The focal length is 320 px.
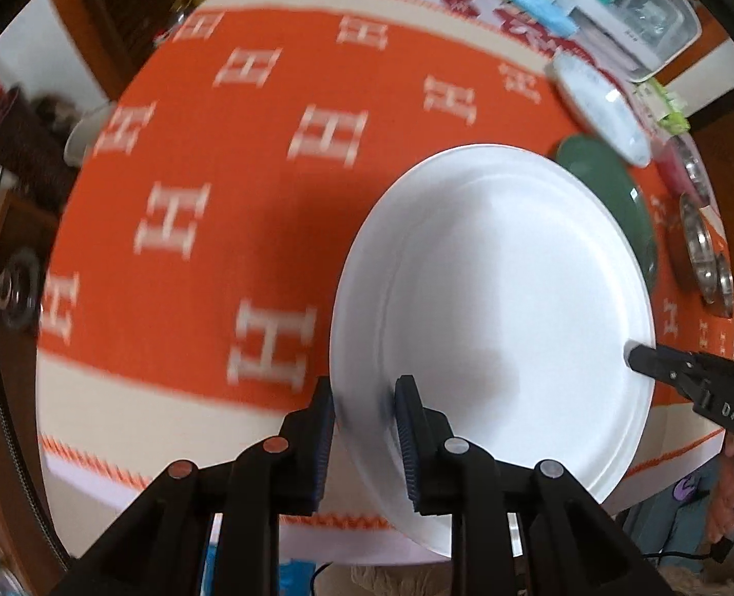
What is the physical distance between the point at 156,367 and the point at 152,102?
0.700ft

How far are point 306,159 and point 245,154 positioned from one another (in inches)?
1.70

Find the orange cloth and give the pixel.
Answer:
(219,215)

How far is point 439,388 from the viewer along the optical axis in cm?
13.9

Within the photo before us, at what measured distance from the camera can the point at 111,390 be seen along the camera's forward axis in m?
0.15

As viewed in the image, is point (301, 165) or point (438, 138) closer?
point (301, 165)

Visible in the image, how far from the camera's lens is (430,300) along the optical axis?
0.14 metres

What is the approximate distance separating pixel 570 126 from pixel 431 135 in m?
0.20

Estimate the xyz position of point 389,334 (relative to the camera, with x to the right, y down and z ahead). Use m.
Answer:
(0.009, 0.015, 0.133)

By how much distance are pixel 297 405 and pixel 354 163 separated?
159mm

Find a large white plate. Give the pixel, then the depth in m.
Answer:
(506, 308), 0.156 m

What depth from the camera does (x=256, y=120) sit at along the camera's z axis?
0.19 meters

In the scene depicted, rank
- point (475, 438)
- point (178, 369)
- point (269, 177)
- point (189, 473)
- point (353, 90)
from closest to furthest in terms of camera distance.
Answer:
1. point (189, 473)
2. point (475, 438)
3. point (178, 369)
4. point (269, 177)
5. point (353, 90)

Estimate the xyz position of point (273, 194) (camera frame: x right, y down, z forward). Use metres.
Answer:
(-0.059, -0.066, 0.187)

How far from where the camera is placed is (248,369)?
168 millimetres

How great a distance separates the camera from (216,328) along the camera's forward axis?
0.17 meters

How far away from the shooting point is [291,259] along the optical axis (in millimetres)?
183

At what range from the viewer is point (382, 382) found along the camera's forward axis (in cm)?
12.6

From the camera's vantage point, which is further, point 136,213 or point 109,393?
point 136,213
